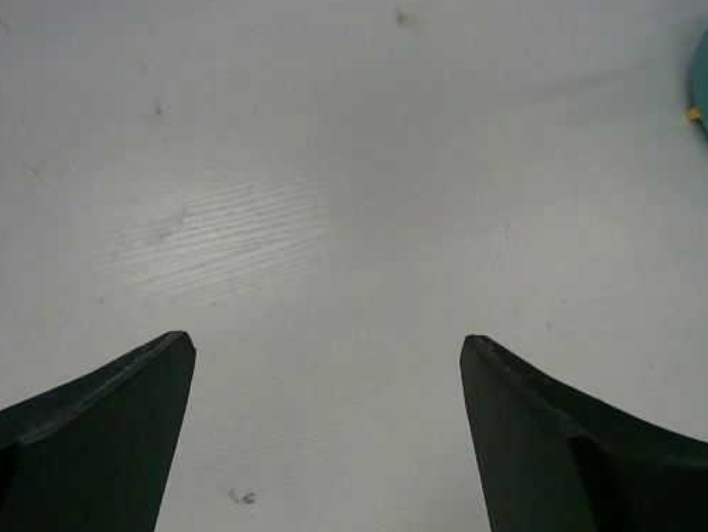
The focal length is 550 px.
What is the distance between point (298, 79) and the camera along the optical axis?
40.2cm

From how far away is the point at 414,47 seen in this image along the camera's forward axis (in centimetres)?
40.9

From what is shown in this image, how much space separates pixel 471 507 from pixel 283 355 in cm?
16.0

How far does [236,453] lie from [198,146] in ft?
0.70

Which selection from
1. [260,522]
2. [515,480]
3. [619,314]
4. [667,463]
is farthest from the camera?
[619,314]

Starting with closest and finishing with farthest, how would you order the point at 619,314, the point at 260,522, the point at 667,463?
the point at 667,463, the point at 260,522, the point at 619,314

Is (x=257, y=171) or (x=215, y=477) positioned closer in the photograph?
(x=215, y=477)

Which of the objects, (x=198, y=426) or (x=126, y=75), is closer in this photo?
(x=198, y=426)

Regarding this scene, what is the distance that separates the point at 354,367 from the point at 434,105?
7.69 inches

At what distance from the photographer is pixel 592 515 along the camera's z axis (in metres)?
0.07

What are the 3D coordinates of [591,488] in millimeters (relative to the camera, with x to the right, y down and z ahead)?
(31, 29, 72)

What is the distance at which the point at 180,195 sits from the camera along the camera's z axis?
38.5cm

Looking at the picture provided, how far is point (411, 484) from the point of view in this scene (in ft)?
1.18

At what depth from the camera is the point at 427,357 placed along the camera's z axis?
37.4cm

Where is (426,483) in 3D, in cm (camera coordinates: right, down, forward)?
(4.8, 14.4, 36.1)

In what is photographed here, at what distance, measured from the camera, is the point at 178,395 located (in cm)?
13.9

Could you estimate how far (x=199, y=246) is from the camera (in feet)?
1.25

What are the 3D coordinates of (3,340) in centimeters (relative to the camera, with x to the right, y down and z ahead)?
(-23.7, 5.0, 36.5)

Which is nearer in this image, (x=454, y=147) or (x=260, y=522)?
(x=260, y=522)

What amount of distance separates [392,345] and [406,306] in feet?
0.09

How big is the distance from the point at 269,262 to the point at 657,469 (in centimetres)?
33.7

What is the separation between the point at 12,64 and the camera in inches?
15.54

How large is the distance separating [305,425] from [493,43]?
1.004 feet
